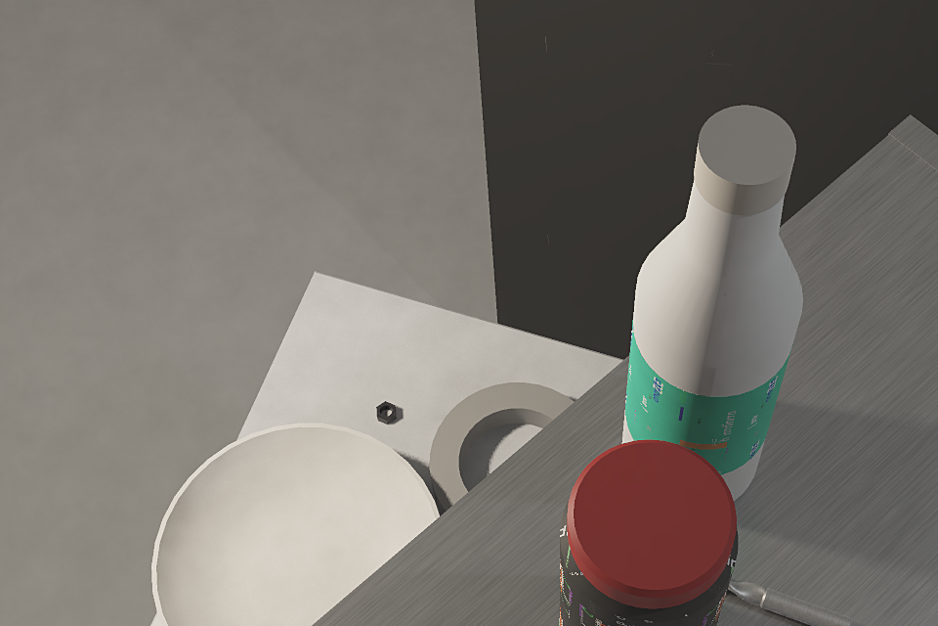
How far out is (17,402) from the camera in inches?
78.21

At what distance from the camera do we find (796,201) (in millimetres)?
1442

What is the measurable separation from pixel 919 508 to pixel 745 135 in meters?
0.253

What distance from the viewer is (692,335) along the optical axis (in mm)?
527

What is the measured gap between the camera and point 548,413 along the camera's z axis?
1.002m

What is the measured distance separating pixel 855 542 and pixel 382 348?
478mm

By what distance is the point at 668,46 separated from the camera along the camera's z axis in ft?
4.304

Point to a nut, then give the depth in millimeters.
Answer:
[386,407], 1033 millimeters

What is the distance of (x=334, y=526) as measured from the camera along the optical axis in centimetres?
99.2

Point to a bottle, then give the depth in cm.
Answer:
[719,302], 51.3 cm

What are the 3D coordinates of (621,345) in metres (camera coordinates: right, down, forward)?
(0.183, 0.039, 1.811)

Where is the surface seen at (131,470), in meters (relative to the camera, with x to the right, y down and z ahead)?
(-0.431, 0.201, 1.930)

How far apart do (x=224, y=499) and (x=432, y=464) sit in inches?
5.43

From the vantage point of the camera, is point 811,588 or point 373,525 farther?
point 373,525

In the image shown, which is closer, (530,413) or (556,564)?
(556,564)

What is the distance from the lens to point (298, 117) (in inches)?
86.17

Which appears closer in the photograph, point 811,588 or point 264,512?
point 811,588

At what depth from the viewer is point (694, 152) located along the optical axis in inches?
56.30

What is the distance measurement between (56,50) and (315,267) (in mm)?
568
